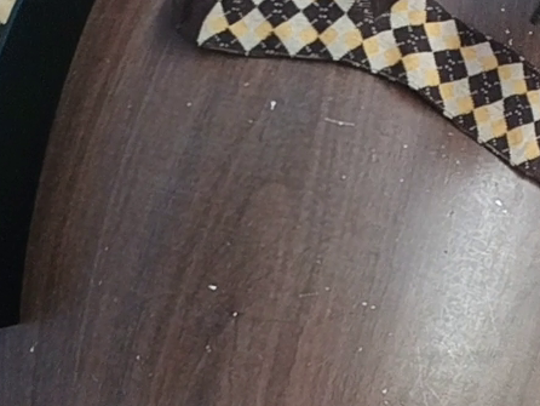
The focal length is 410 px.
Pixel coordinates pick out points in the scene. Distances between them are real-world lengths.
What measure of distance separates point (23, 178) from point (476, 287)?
0.313 m

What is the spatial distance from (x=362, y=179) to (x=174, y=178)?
0.391ft

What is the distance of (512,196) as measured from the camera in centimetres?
23.7

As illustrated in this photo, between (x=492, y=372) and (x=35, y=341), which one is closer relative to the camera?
(x=492, y=372)

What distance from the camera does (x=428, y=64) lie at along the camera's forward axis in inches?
9.66

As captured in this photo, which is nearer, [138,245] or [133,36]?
[138,245]

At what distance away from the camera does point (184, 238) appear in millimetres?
254

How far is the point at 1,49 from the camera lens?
0.664 feet

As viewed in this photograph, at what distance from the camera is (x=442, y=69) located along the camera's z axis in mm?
245

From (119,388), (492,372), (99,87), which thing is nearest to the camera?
(492,372)

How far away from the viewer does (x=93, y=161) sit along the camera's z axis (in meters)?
0.267

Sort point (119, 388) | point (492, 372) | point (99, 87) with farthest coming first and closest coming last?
1. point (99, 87)
2. point (119, 388)
3. point (492, 372)

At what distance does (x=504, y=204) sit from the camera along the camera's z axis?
0.779 ft

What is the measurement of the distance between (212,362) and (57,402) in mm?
130

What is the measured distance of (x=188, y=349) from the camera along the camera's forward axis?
24.5 cm

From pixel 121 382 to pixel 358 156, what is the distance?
21.7 centimetres

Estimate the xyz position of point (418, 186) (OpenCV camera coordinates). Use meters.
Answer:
(0.093, -0.011, 0.244)

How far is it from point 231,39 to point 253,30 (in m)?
0.016

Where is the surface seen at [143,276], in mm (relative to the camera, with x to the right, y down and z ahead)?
(-83, 47, 254)

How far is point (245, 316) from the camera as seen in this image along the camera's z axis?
244 millimetres

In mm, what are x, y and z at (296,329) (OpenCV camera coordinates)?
(15, 77, 240)

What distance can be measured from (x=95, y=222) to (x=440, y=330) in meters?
0.238
